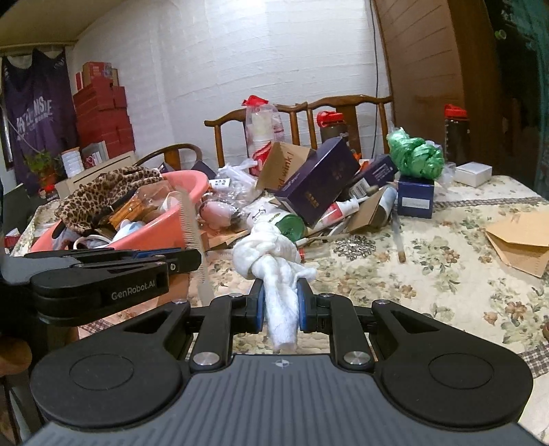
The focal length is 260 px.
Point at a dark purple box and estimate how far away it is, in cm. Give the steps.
Position in the image: (315, 186)
Edges: (304, 163), (337, 195)
Size in pixels = √((337 − 304)² + (195 − 163)²) = 46 px
True size ≈ 6.8 cm
Distance = focal length × true size ÷ size in pixels = 260 × 6.8 ÷ 46 = 38.4 cm
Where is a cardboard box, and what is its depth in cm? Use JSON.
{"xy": [471, 174], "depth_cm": 43.0}
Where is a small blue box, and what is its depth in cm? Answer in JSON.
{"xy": [416, 192], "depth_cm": 35.3}
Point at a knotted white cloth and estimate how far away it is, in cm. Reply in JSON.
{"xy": [266, 254], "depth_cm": 14.1}
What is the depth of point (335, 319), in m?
0.07
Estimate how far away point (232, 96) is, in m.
1.39
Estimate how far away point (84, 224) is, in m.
0.30
